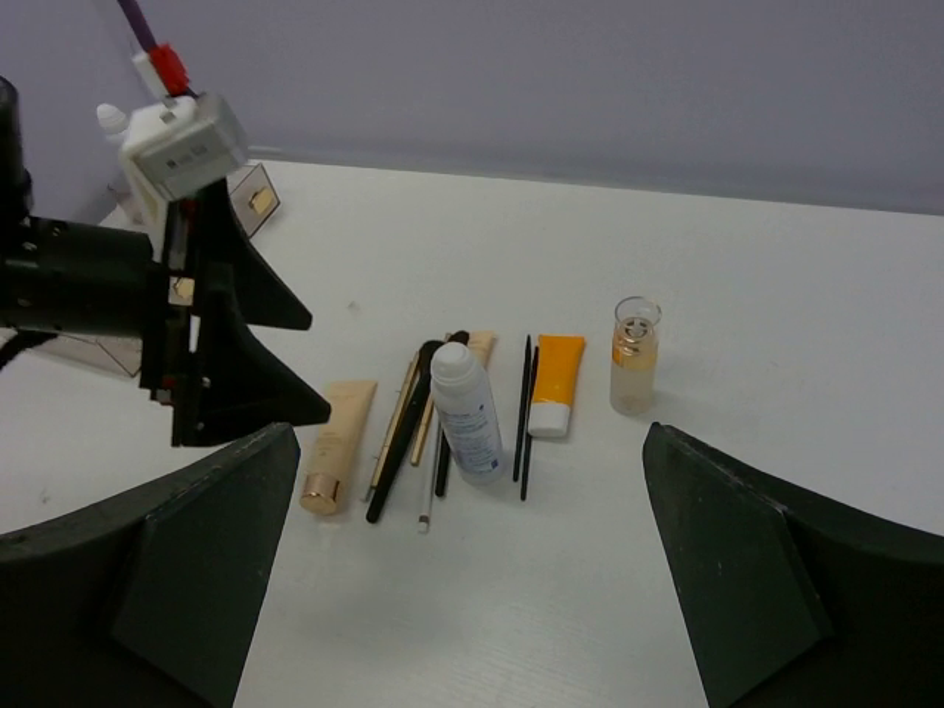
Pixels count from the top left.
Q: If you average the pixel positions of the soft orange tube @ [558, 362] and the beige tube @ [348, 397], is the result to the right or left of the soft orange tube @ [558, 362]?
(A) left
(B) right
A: (A) left
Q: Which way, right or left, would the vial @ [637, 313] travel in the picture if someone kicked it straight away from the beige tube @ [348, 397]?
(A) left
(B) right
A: (B) right
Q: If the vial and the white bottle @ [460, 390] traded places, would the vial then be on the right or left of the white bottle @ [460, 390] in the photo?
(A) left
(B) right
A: (A) left
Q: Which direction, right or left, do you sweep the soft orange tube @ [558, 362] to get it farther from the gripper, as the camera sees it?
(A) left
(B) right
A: (B) right
